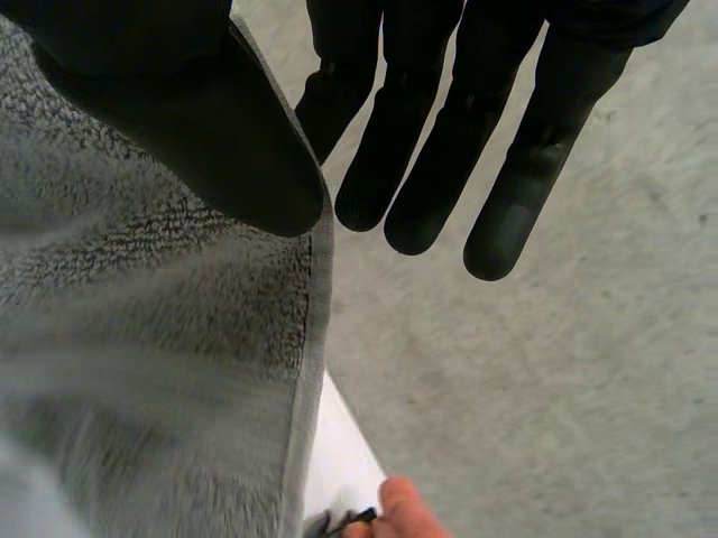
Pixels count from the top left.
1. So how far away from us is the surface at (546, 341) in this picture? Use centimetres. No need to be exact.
65 cm
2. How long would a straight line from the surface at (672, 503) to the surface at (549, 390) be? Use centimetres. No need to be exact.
21 cm
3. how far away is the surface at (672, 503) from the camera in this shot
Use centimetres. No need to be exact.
61 cm
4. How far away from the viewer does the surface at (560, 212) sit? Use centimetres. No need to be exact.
64 cm
